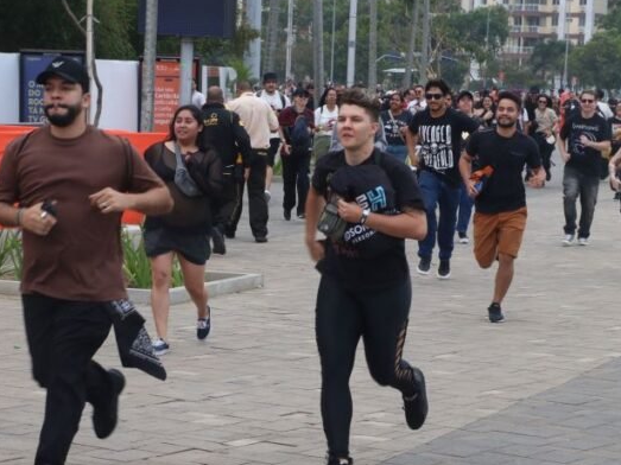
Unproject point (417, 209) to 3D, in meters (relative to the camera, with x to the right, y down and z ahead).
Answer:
(0.46, -0.10, 7.05)

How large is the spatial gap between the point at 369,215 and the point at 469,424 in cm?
190

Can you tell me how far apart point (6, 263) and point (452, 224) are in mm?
4145

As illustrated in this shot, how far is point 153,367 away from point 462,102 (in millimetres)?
14147

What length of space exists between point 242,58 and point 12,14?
14.0 metres

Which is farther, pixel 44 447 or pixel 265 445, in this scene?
pixel 265 445

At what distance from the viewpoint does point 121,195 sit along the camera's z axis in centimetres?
638

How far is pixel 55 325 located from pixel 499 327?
20.2 feet

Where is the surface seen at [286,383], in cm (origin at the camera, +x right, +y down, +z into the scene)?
(-14, 87, 947)

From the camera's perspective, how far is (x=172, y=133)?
10434mm

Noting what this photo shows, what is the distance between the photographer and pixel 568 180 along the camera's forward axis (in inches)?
751

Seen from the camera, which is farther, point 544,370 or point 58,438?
point 544,370

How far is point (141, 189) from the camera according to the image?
665 cm

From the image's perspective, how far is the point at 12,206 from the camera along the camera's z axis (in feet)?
21.3

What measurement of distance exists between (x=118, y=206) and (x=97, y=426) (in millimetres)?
1129

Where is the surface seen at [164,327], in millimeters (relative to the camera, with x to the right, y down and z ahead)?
(-919, 601, 10349)

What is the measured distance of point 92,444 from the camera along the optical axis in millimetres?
7686

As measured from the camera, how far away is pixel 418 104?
2902cm

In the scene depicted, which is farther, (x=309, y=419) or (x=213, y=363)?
(x=213, y=363)

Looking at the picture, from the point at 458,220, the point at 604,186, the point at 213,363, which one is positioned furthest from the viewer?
the point at 604,186

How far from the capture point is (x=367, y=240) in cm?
697

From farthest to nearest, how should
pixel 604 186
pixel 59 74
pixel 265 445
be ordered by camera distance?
pixel 604 186 > pixel 265 445 > pixel 59 74

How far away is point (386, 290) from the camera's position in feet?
23.1
